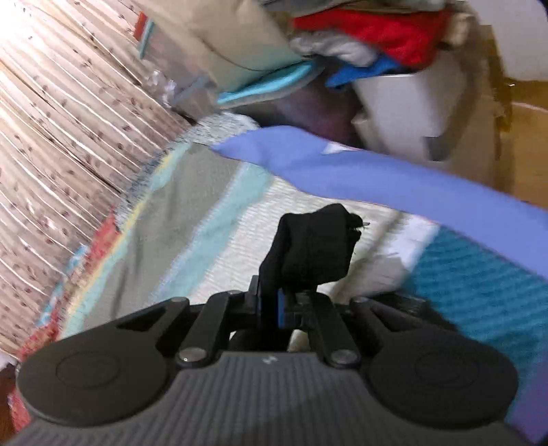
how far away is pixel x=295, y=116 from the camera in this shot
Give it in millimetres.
387

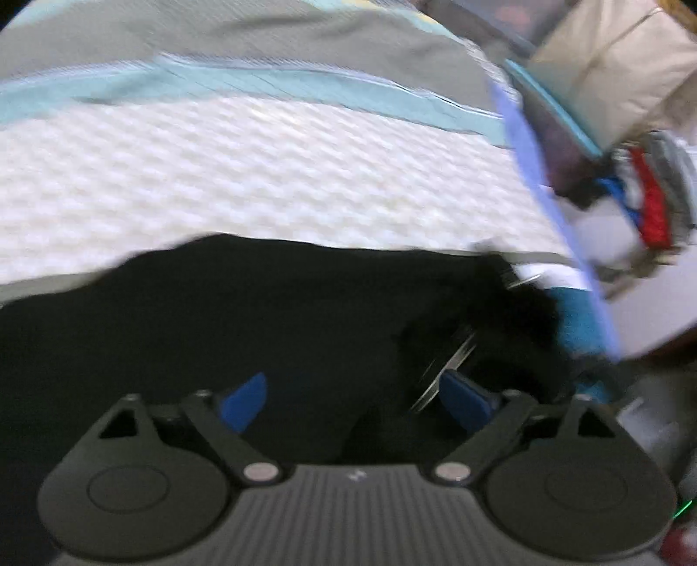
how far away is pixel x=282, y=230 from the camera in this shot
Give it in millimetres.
270

